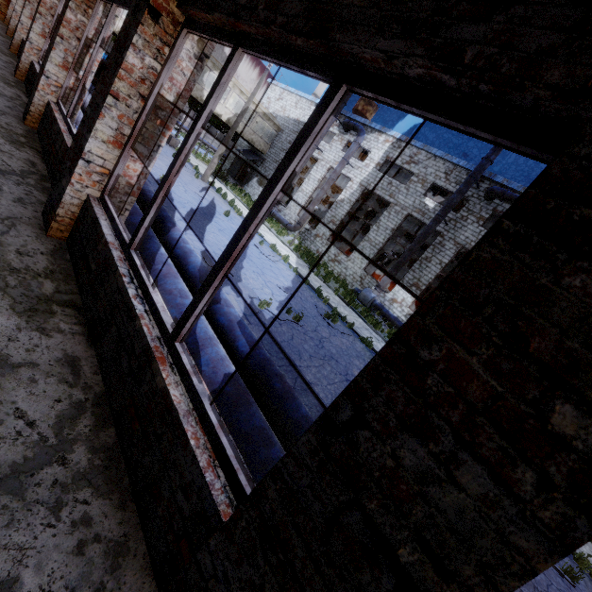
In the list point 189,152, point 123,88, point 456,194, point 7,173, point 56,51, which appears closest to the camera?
point 189,152

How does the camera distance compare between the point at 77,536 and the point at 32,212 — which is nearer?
the point at 77,536

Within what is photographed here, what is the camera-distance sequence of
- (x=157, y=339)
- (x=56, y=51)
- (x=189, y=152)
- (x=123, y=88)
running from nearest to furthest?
(x=157, y=339) < (x=189, y=152) < (x=123, y=88) < (x=56, y=51)

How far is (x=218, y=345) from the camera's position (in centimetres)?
390

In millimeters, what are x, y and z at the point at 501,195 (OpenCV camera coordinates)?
(11710, -5685, 17162)

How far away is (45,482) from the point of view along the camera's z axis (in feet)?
5.86

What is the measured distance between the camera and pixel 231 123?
2825 cm

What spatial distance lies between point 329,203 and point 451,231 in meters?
18.1

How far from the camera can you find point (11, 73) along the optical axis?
8.89m

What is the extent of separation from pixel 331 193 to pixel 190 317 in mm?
36852

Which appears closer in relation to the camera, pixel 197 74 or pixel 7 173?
pixel 197 74

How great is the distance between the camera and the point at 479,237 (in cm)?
1861

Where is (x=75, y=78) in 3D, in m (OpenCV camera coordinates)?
(-4.50, -4.42, 6.20)

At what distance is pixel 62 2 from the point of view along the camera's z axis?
8.31 m

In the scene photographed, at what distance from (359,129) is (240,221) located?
1311cm

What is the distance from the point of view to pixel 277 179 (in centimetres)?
189

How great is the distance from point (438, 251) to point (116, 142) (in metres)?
20.0

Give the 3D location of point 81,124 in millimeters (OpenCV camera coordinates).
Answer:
(-2549, -2042, 3617)

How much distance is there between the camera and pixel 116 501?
75.5 inches

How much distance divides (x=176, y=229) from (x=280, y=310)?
182 inches

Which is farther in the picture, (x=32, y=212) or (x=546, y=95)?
(x=32, y=212)

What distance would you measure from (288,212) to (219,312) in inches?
989

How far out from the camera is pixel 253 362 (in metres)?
4.25
